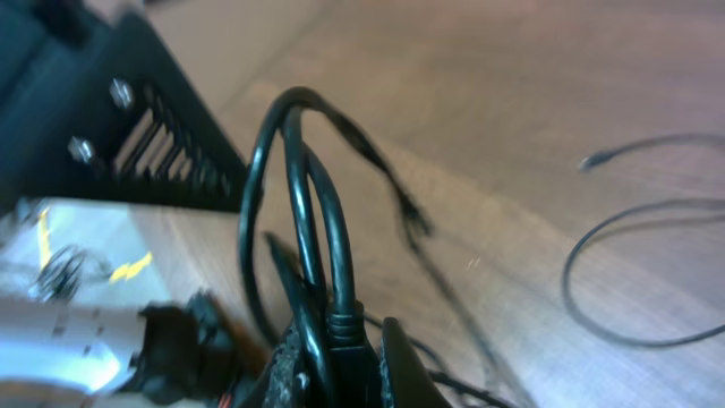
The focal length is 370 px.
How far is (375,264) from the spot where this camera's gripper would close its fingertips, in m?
0.392

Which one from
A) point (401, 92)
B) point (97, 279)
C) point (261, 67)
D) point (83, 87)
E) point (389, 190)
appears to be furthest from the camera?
point (97, 279)

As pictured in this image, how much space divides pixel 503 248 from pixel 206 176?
36.9cm

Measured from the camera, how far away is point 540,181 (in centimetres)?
44.9

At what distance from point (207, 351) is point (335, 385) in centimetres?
40.7

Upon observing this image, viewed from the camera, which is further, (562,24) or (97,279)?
(97,279)

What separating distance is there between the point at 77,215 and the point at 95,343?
343.3 cm

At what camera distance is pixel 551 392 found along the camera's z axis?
0.335m

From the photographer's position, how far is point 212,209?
0.142 meters

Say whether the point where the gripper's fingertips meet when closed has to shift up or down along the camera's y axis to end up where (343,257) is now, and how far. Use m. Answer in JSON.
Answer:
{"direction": "up", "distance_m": 0.021}

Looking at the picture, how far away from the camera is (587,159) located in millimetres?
440

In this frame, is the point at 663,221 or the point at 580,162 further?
the point at 580,162

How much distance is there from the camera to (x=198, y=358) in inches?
15.08

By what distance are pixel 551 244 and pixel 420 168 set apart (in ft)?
0.672

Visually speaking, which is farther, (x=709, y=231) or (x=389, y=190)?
(x=389, y=190)

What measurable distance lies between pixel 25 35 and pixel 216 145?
0.194ft

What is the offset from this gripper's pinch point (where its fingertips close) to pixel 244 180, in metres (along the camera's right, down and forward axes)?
(-0.046, -0.043, 0.052)

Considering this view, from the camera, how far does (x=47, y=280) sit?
104.78 inches

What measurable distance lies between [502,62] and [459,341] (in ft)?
1.428

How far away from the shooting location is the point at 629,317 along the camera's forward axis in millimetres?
341

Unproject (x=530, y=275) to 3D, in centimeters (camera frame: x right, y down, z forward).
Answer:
(18.6, 8.0, 39.6)

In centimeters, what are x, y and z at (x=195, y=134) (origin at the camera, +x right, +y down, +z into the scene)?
(-5.9, -2.4, 13.1)

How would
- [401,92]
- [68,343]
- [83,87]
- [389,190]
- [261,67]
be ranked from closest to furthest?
[83,87] < [68,343] < [389,190] < [401,92] < [261,67]

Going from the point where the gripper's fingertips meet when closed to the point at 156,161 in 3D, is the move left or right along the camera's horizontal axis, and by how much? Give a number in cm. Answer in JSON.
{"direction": "left", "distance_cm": 7.0}

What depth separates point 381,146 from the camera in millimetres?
596

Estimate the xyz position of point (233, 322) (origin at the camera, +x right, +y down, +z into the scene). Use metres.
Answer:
(-0.182, 0.175, 0.532)

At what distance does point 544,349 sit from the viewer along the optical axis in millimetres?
355
